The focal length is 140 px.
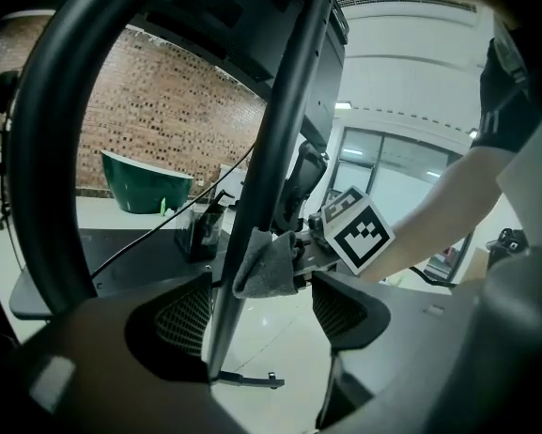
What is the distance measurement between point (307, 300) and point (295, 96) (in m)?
1.255

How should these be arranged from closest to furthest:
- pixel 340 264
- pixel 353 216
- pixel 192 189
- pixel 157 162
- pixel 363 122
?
pixel 353 216
pixel 340 264
pixel 157 162
pixel 192 189
pixel 363 122

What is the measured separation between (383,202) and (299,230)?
2770mm

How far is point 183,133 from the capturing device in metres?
1.783

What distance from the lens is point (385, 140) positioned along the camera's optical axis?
2.530m

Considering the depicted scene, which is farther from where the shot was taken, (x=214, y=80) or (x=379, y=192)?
(x=379, y=192)

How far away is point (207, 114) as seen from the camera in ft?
6.272

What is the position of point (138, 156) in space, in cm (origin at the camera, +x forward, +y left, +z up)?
(143.9, 188.4, 83.6)

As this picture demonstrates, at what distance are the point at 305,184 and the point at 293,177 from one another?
7.38 inches

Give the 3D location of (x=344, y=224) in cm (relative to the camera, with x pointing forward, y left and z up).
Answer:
(13.4, -7.3, -0.8)

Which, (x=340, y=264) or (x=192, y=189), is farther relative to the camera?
(x=192, y=189)

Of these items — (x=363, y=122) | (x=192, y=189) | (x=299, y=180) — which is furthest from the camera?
(x=363, y=122)

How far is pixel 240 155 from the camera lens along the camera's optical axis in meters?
2.760

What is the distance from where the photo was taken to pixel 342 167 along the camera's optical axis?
3.201 metres

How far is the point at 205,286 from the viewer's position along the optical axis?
0.077 m

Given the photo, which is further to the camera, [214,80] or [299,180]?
[214,80]

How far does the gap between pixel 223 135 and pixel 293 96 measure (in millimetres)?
2720

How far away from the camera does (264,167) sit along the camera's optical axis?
0.157 metres

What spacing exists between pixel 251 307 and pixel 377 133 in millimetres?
4080

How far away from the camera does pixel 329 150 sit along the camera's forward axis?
3.189m

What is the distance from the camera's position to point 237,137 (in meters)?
2.541

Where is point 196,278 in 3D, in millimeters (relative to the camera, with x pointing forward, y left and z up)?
(70, 41, -35)

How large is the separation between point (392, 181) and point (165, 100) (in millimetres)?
4514
